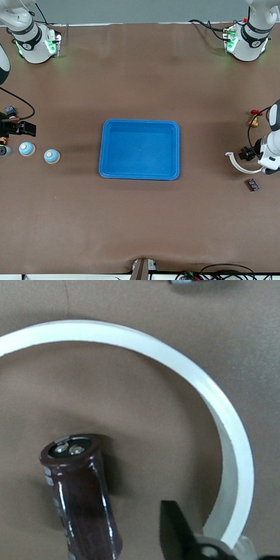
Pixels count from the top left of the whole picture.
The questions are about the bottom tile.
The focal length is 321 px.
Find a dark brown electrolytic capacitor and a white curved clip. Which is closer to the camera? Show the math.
Dark brown electrolytic capacitor: pixel (83, 499), depth ≈ 14.7 cm
White curved clip: pixel (75, 334), depth ≈ 12.7 cm
Compare the depths: 12.7 < 14.7
Answer: white curved clip
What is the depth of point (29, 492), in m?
0.177
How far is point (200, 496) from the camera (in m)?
0.173
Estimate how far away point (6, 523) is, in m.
0.184
